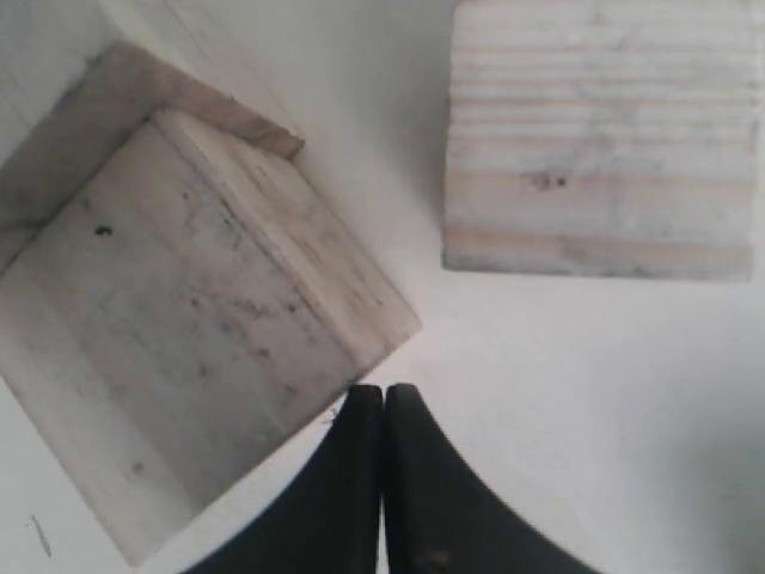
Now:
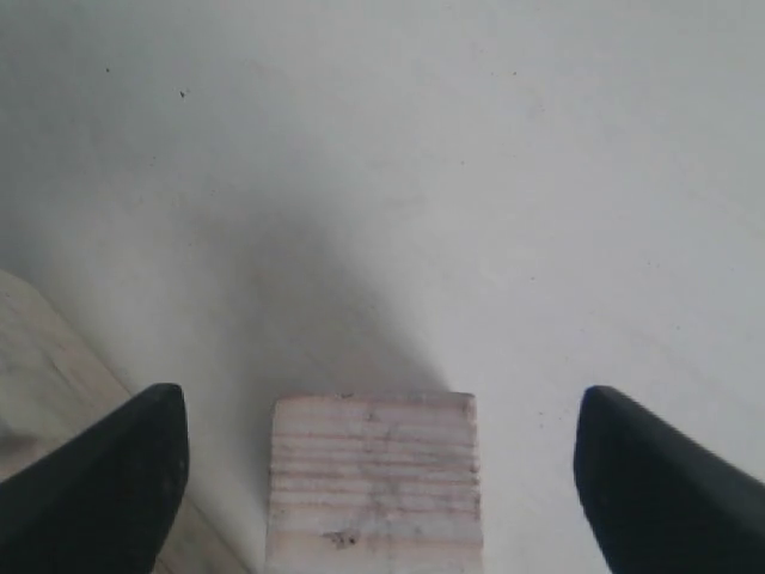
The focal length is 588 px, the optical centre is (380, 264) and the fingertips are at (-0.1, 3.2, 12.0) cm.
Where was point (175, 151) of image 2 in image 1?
out of view
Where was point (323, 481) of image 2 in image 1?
[523, 108]
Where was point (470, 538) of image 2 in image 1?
[738, 177]
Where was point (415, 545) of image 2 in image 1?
[653, 186]
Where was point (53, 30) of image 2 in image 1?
out of view
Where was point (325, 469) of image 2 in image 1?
[527, 93]
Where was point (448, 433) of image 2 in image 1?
[717, 36]
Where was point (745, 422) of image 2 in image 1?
out of view
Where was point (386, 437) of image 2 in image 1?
[619, 46]
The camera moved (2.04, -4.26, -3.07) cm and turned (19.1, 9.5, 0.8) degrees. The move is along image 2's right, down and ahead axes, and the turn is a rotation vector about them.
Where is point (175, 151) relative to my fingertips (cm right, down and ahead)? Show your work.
Match in image 1: out of view, so can't triangulate
Depth by eye ≈ 22.7 cm
Right of the camera = (x − centre x) × depth ÷ focal length = (175 − 380) × 22.7 ÷ 588 = -7.9 cm
Down from the camera = (y − centre y) × depth ÷ focal length = (151 − 264) × 22.7 ÷ 588 = -4.4 cm
Offset = (right, down, depth) − fingertips = (-7.9, -4.4, 22.7) − (-0.1, 3.2, 12.0) = (-7.8, -7.6, 10.7) cm
If I closed now, would that point be between the fingertips? no
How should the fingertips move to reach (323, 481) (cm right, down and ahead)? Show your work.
Match in image 1: (523, 108)
Lens distortion: small
Corrected for the turn = (523, 108) rotated by (-19.1, -9.5, -0.8) degrees = (419, 308)
Disparity in y = 308 − 481 = -173 px
Pixels from centre = 308 − 264 = 44 px
Depth = (focal length × move down − pixels from centre × move ahead) ÷ disparity = (588 × (-4.26) − 44 × (-3.07)) ÷ (-173) = (-2504.88 − (-135.08)) ÷ (-173) = -2369.8 ÷ (-173) = 13.7 cm
Right of the camera = (x − centre x) × depth ÷ focal length = (323 − 380) × 13.7 ÷ 588 = -1.3 cm
Down from the camera = (y − centre y) × depth ÷ focal length = (481 − 264) × 13.7 ÷ 588 = 5.1 cm
Offset = (right, down, depth) − fingertips = (-1.3, 5.1, 13.7) − (-0.1, 3.2, 12.0) = (-1.2, 1.9, 1.7) cm
If I closed now, would that point be between the fingertips? no
